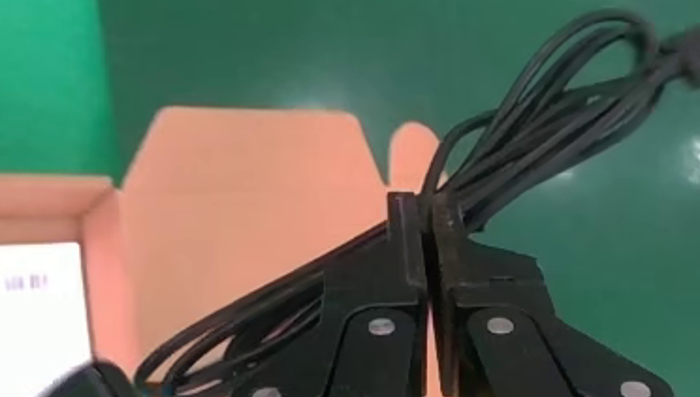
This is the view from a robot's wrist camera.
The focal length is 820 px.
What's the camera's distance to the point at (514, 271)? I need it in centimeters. 13.1 cm.
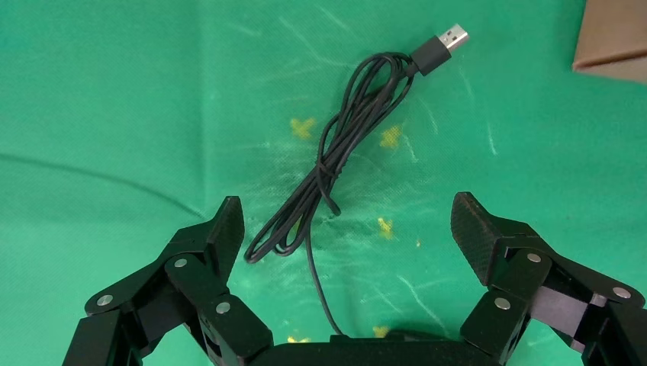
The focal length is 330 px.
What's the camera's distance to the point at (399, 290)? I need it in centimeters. 24.0 cm.
